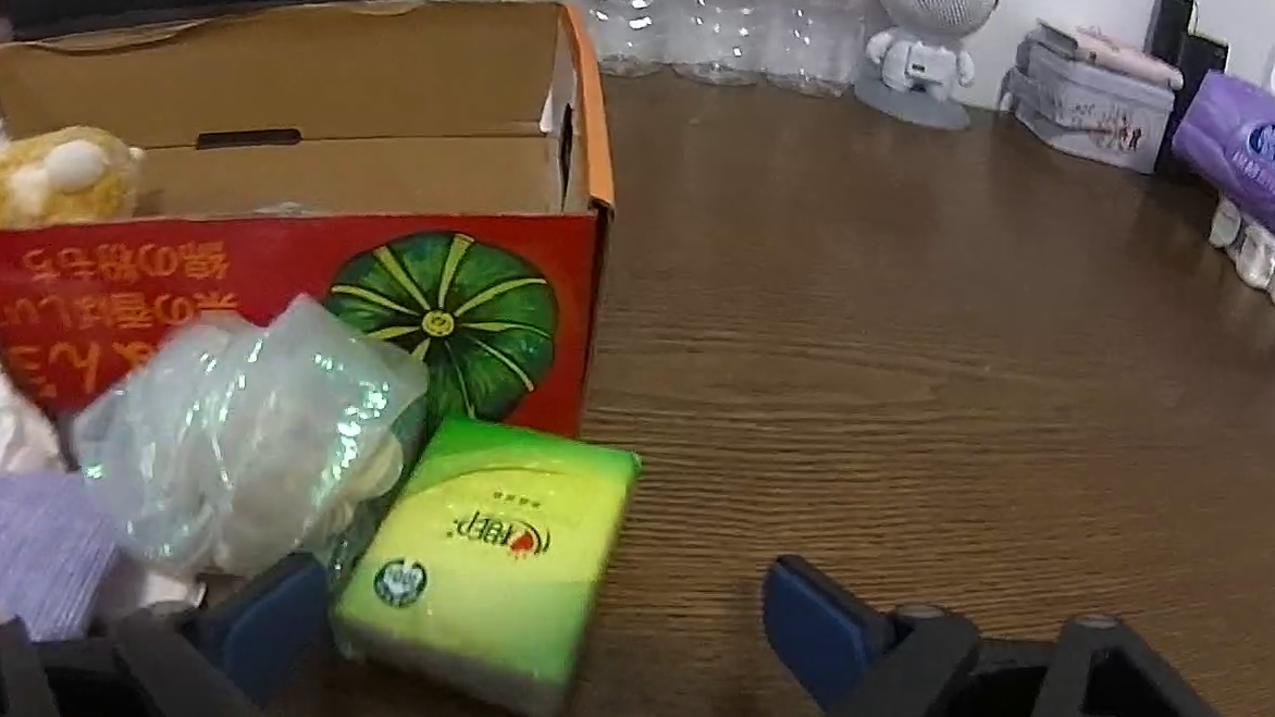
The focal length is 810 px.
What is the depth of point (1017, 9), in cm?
48.7
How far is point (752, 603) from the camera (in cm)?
18.4
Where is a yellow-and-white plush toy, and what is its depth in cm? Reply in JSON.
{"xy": [66, 176], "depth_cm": 26.2}
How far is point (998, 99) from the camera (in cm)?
53.4
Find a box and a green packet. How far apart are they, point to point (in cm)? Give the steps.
Box: pixel (435, 141), depth ~ 39.1 cm
Green packet: pixel (471, 589), depth ~ 16.0 cm
Difference in the image plane ~ 16.5 cm
Depth difference = 39.1 - 16.0 = 23.1 cm
Straight-line distance = sqrt(difference in the image plane**2 + depth difference**2) = sqrt(16.5**2 + 23.1**2) = 28.4 cm
